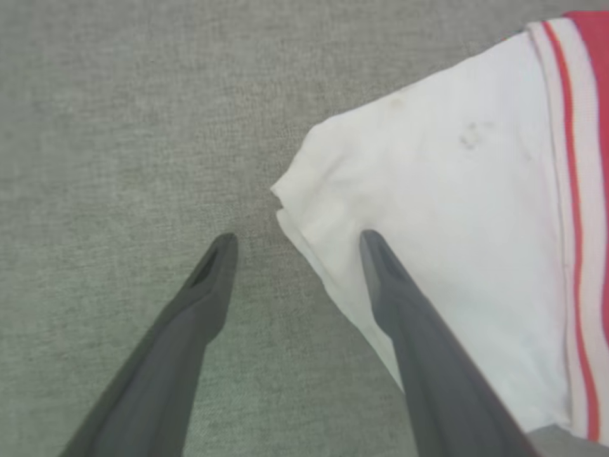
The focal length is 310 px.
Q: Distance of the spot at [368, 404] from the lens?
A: 11.2 cm
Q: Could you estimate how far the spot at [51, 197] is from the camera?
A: 11.5 cm
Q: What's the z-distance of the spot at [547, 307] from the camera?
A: 11.1 cm
